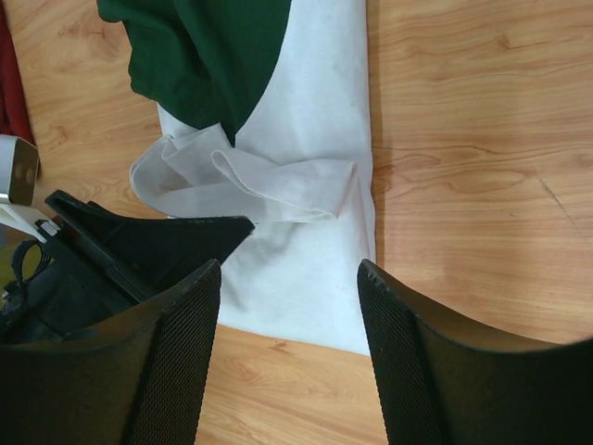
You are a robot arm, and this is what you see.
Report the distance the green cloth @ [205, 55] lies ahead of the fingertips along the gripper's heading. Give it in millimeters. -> That'd be 204 millimeters.
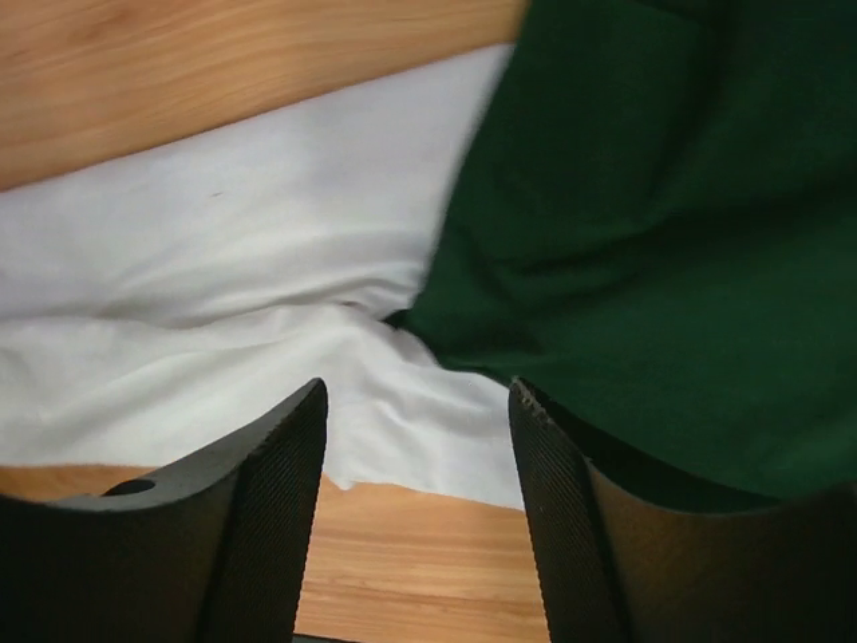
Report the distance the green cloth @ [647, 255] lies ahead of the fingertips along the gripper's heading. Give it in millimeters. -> That'd be 66 millimeters.
